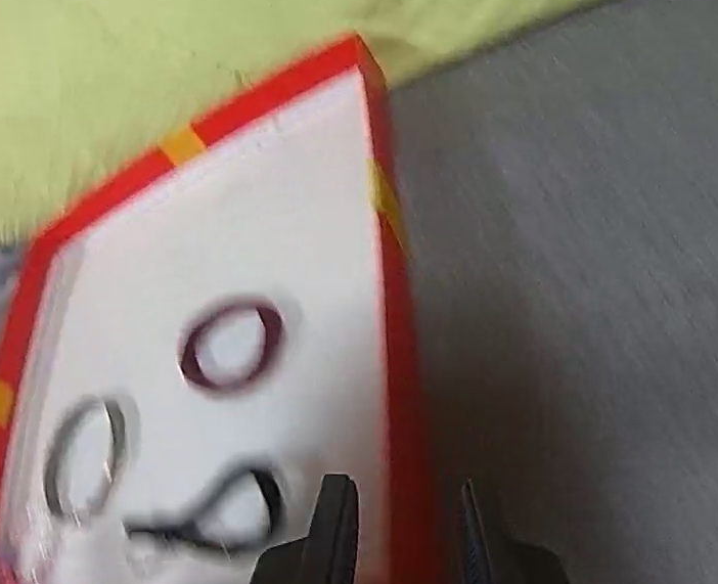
Looking at pixel x=2, y=520 and pixel x=17, y=194, what sits nearer the lens is pixel x=2, y=520.
From where the picture was taken, pixel x=198, y=292 is about 30 cm away.
Of pixel x=659, y=306 and pixel x=369, y=263, the shallower in depth is pixel x=659, y=306.
The actual distance between pixel x=2, y=520 and pixel x=369, y=263 is close to 25 cm.
In this image, the depth of pixel x=338, y=31 is roughly 31 cm.
The distance between the camera and pixel x=285, y=421 comes out to 22 cm.
The distance from pixel x=198, y=292 to pixel x=285, y=421 is 10 cm.
